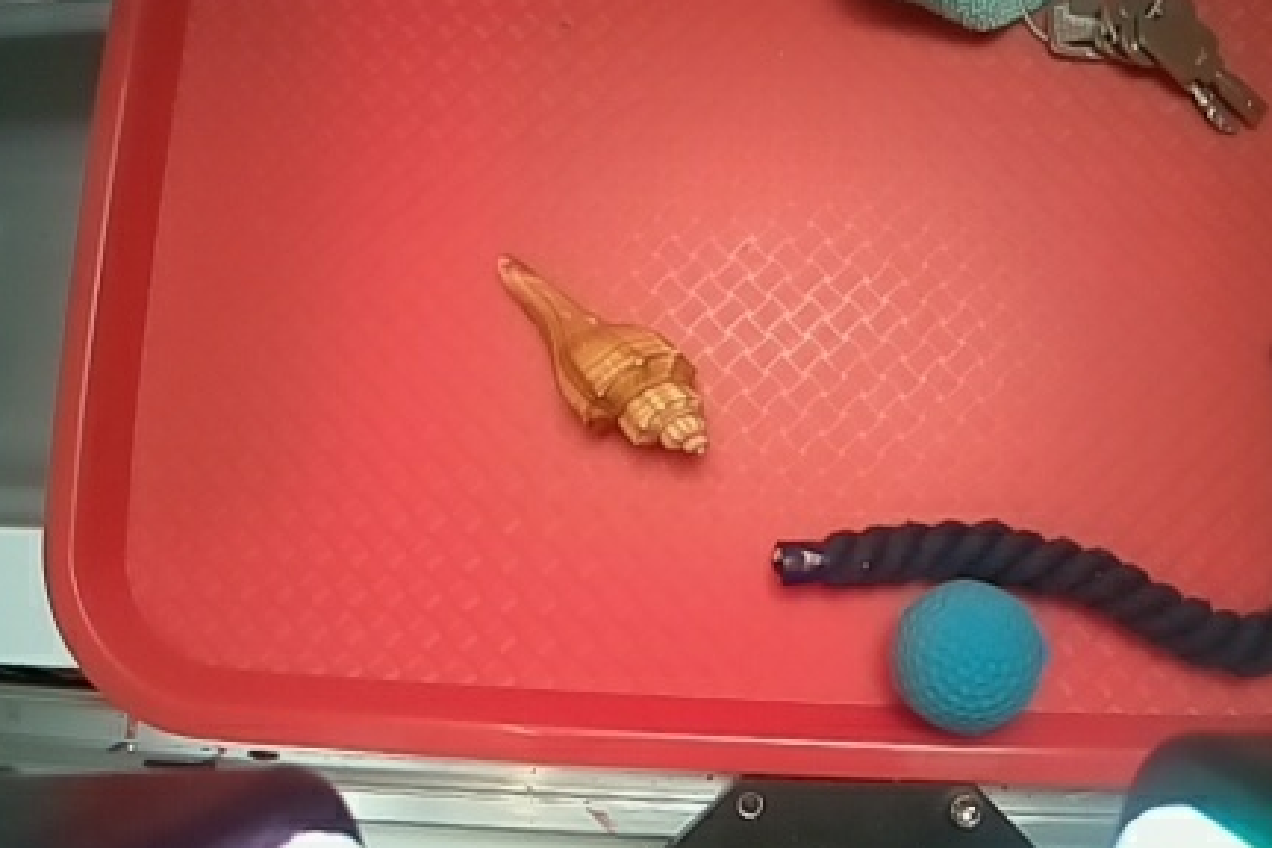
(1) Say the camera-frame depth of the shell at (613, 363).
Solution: 27.0 centimetres.
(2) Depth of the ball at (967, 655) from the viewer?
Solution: 25.6 centimetres.
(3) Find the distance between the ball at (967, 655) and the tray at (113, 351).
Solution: 27.4 centimetres.
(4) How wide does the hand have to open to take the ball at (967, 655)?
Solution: 4.2 centimetres.
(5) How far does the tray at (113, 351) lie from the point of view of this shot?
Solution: 29.9 centimetres.
